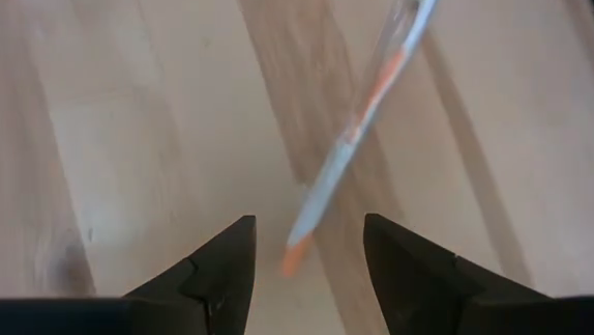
- How far is the toothbrush from the end of the gripper fingers?
- 3.8 centimetres.
